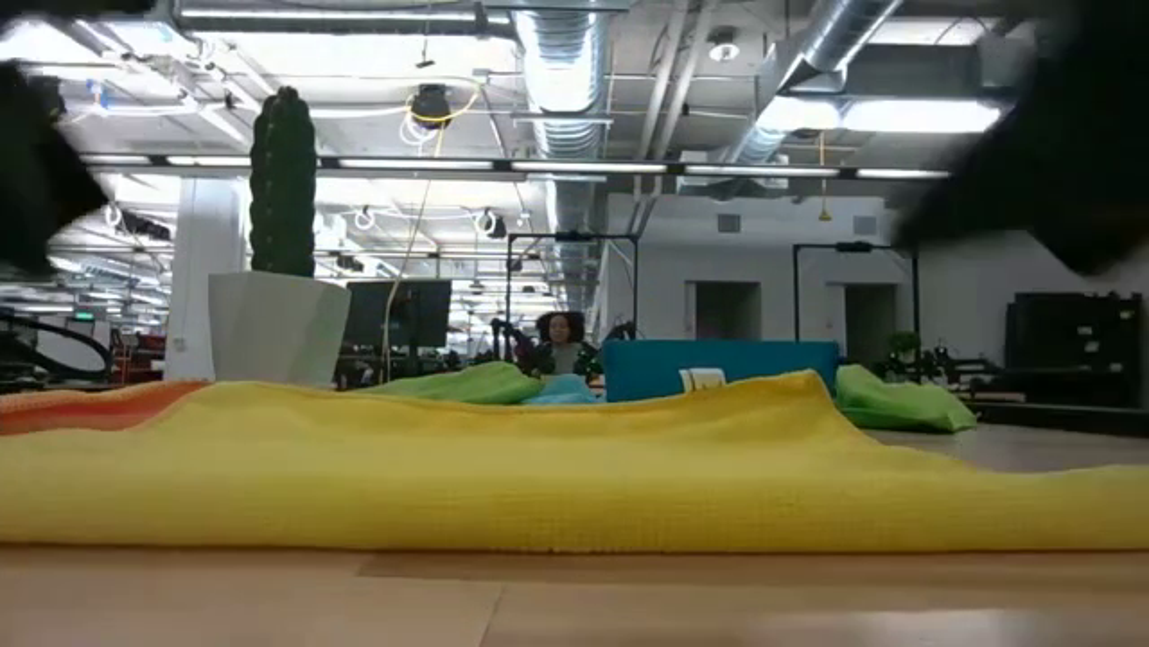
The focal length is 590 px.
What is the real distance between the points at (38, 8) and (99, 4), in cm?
1.7
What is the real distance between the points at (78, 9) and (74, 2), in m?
0.002
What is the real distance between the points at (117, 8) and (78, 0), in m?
0.010
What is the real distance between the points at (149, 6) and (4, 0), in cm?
3.8
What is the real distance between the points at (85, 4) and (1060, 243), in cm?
36.3
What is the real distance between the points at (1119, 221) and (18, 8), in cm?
34.6
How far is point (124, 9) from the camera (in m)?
0.201
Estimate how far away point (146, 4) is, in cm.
20.2
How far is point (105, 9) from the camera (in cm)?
19.9
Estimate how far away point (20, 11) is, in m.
0.189
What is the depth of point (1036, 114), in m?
0.147
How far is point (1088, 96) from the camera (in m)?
0.144
